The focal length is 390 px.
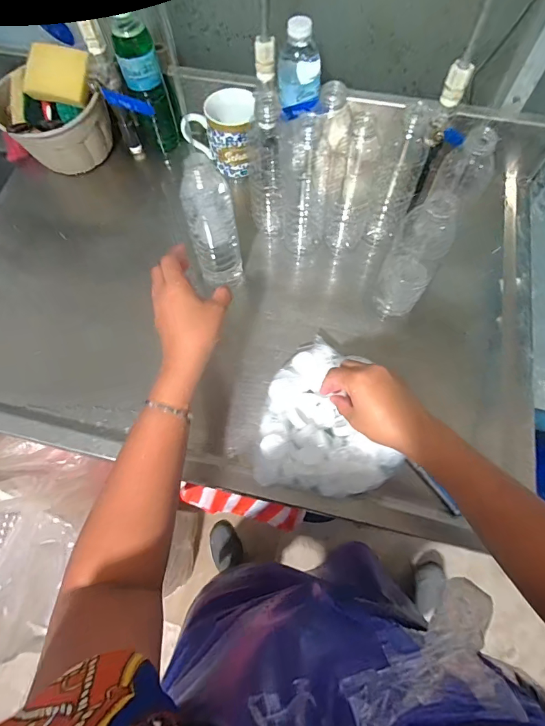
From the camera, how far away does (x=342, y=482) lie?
1.452ft

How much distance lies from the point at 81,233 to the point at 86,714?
32.24 inches

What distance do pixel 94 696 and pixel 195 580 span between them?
45.90 inches

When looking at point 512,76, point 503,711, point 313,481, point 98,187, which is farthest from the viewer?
point 98,187

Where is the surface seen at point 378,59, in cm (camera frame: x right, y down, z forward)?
(17.2, -49.0, 62.2)

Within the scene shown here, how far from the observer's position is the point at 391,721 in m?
0.187

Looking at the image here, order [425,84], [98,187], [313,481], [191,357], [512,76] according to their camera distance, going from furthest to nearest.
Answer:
[98,187] → [425,84] → [512,76] → [313,481] → [191,357]

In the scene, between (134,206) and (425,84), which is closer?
(425,84)

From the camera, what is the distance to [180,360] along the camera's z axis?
380 mm

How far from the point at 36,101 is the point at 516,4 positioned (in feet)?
2.413

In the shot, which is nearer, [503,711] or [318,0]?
[503,711]

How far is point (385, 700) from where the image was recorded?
201mm

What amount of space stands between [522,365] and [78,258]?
2.788 feet

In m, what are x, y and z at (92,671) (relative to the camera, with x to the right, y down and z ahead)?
(-0.102, 0.175, 0.219)

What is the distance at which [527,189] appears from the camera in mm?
656

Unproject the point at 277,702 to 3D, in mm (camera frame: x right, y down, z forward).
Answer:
(3, 180, 205)

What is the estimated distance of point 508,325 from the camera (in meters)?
0.553

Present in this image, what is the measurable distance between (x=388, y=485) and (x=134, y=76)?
0.730 meters

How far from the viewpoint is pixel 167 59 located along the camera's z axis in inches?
23.70

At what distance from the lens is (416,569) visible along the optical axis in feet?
3.822

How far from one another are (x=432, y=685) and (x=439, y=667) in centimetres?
1.6

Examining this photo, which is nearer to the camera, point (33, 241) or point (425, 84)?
point (425, 84)

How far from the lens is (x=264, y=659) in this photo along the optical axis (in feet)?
0.811
